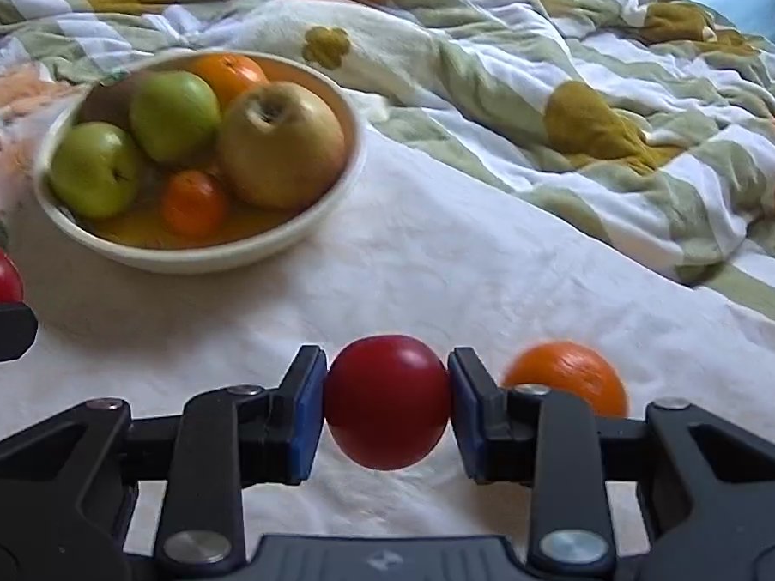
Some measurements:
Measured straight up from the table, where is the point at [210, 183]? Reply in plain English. Its height is 1.3 in.
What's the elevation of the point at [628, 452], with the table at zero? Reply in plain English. Its height is 6.6 in.
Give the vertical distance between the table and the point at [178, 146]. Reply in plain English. Its height is 1.7 in.
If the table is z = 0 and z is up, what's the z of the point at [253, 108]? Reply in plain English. It's 2.4 in up.
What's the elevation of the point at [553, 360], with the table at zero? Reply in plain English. It's 1.6 in up.
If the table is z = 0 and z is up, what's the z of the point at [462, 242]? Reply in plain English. It's 0.0 in up.
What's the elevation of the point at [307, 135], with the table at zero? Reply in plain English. Its height is 2.1 in.
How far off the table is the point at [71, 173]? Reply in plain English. It's 1.6 in up.
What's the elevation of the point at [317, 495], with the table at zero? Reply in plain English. It's 0.0 in up.
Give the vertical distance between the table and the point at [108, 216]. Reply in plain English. Its height is 0.7 in.
